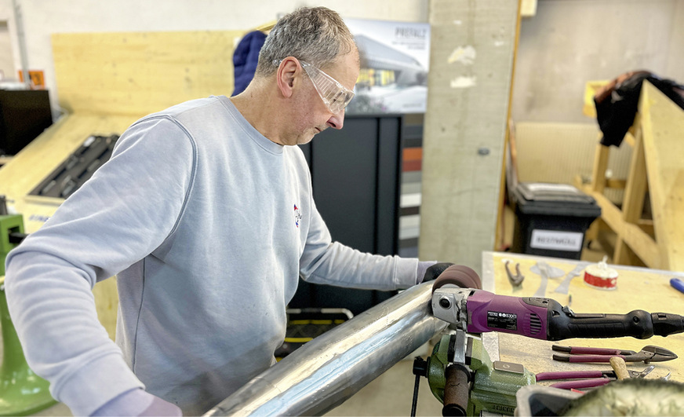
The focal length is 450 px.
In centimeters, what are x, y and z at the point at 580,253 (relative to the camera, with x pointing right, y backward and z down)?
(131, -248, 25)

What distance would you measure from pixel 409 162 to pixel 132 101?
1.88m

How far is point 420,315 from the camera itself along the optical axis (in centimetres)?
93

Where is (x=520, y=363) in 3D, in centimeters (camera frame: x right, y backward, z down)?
(39, -98, 34)

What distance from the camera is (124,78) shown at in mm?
2982

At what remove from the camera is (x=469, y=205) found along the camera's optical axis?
271cm

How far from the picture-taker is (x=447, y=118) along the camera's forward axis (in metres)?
2.60

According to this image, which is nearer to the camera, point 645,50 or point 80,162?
point 80,162

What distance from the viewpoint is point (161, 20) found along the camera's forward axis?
9.32 ft

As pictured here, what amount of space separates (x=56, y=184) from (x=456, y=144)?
239cm

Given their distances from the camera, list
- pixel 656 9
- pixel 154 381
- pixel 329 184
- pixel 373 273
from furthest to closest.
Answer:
pixel 656 9 → pixel 329 184 → pixel 373 273 → pixel 154 381

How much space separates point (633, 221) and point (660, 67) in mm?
2939

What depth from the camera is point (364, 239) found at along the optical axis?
7.96 feet

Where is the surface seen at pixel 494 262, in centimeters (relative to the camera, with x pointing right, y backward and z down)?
(54, -159, 19)

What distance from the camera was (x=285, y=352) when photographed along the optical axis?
6.12 feet

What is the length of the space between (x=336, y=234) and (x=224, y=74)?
1.27 m

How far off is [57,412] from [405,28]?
8.56ft

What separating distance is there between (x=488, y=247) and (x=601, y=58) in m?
3.57

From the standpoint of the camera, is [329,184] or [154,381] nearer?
[154,381]

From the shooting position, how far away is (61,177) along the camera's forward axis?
107 inches

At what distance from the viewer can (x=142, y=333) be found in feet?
3.06

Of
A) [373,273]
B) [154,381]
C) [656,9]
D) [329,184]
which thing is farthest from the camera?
[656,9]
